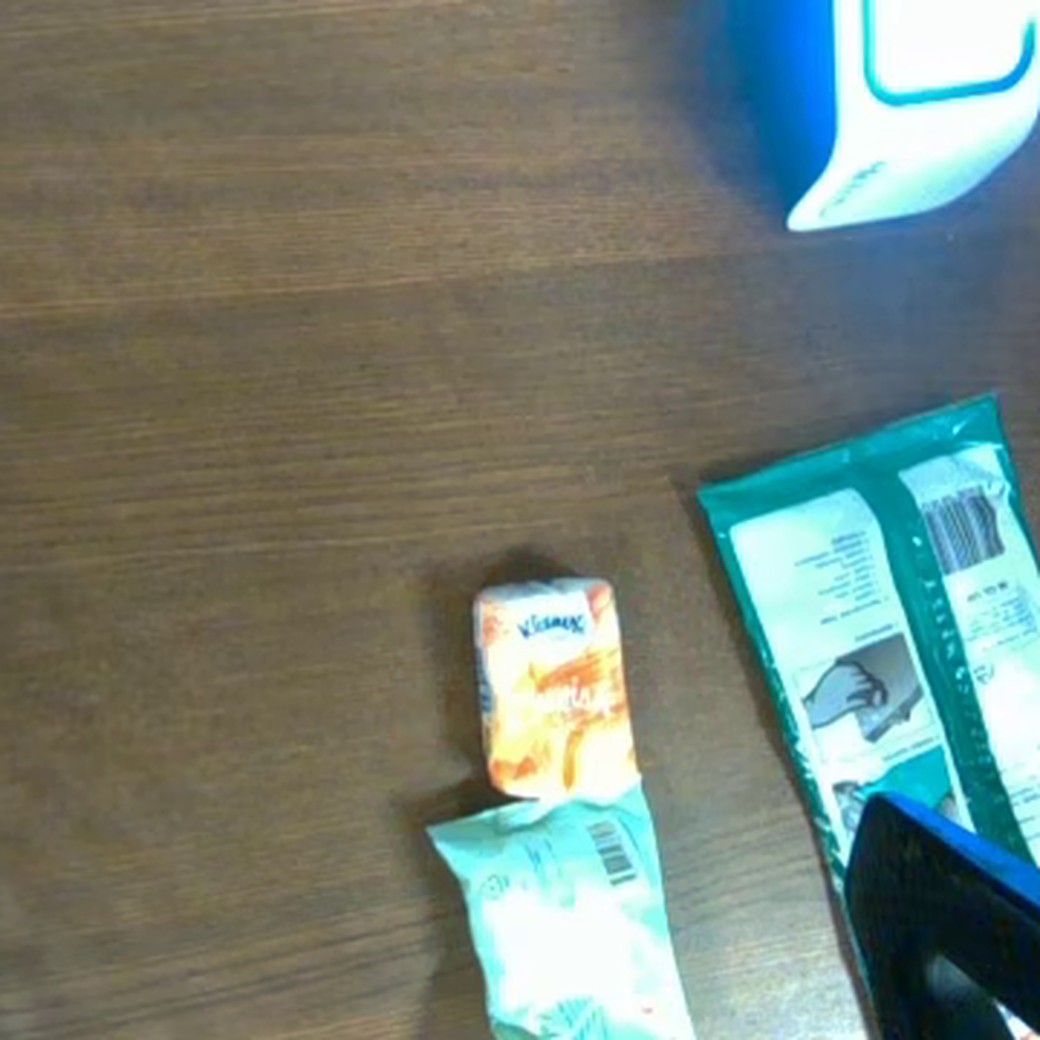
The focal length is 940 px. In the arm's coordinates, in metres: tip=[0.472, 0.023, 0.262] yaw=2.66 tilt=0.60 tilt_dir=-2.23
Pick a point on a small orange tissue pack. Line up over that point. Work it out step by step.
Small orange tissue pack: at (547, 625)
Going straight down, the gripper lands at: (303, 702)
Error right in the image ≈ 0.088 m
Error up in the image ≈ 0.030 m
Image right, in the arm's axes = (cos(yaw), sin(yaw)) = (cos(2.66), sin(2.66)) = (-0.886, 0.463)
Image up, in the arm's axes = (-sin(yaw), cos(yaw)) = (-0.463, -0.886)
Move = error right × image right + error up × image up = 0.088 × (-0.886, 0.463) + 0.030 × (-0.463, -0.886) = (-0.092, 0.014) m
New position = tip + move = (0.472, 0.023) + (-0.092, 0.014) = (0.380, 0.037) m
Distance to move = √((-0.092)² + 0.014²) = 0.093 m
Lined up already (within 0.02 m)? 0.093 ≥ 0.02, so no
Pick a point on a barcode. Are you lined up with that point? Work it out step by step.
Barcode: at (957, 518)
Going straight down, the gripper lands at: (303, 702)
Error right in the image ≈ 0.268 m
Error up in the image ≈ 0.077 m
Image right, in the arm's axes = (cos(yaw), sin(yaw)) = (cos(2.66), sin(2.66)) = (-0.886, 0.463)
Image up, in the arm's axes = (-sin(yaw), cos(yaw)) = (-0.463, -0.886)
Move = error right × image right + error up × image up = 0.268 × (-0.886, 0.463) + 0.077 × (-0.463, -0.886) = (-0.273, 0.056) m
New position = tip + move = (0.472, 0.023) + (-0.273, 0.056) = (0.199, 0.079) m
Distance to move = √((-0.273)² + 0.056²) = 0.279 m
Lined up (within 0.02 m)? 0.279 ≥ 0.02, so no
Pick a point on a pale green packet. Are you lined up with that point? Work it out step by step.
Pale green packet: at (873, 544)
Going straight down, the gripper lands at: (303, 702)
Error right in the image ≈ 0.229 m
Error up in the image ≈ 0.065 m
Image right, in the arm's axes = (cos(yaw), sin(yaw)) = (cos(2.66), sin(2.66)) = (-0.886, 0.463)
Image up, in the arm's axes = (-sin(yaw), cos(yaw)) = (-0.463, -0.886)
Move = error right × image right + error up × image up = 0.229 × (-0.886, 0.463) + 0.065 × (-0.463, -0.886) = (-0.233, 0.048) m
New position = tip + move = (0.472, 0.023) + (-0.233, 0.048) = (0.239, 0.071) m
Distance to move = √((-0.233)² + 0.048²) = 0.238 m
Lined up (within 0.02 m)? 0.238 ≥ 0.02, so no
